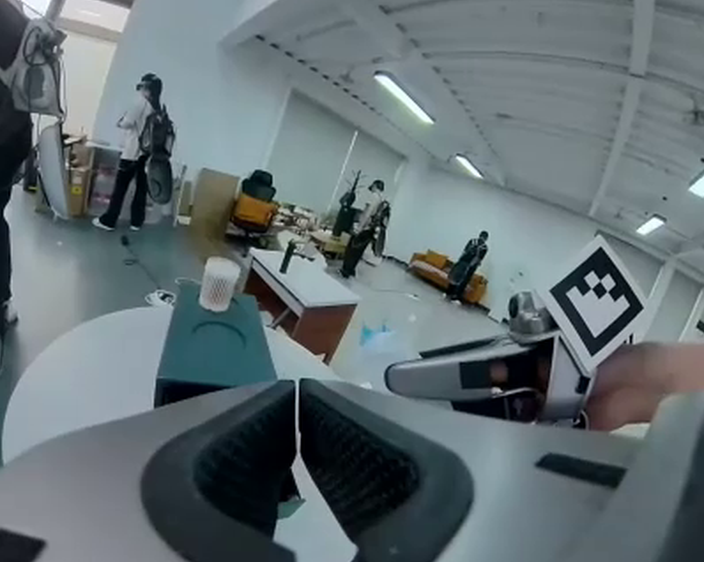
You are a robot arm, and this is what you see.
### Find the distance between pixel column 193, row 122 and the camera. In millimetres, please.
2668 millimetres.

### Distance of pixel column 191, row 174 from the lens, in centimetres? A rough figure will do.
299 centimetres.

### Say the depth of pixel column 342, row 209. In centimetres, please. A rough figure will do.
504 centimetres.

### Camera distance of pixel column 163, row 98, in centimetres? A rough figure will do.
226 centimetres.

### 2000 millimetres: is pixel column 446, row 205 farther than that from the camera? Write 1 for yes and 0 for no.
1

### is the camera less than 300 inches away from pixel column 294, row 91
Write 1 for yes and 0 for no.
1

